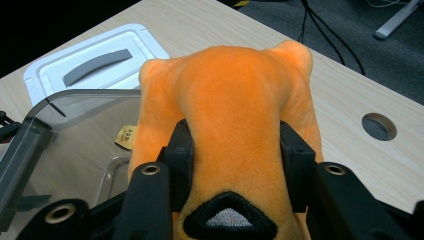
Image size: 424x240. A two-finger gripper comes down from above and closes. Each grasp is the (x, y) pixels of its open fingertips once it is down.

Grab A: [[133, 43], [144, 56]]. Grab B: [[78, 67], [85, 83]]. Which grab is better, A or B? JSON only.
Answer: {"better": "B", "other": "misses"}

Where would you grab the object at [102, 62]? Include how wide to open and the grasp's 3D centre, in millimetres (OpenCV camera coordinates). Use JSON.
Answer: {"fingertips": [[92, 56], [102, 79]], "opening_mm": 65, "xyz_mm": [-206, -95, 390]}

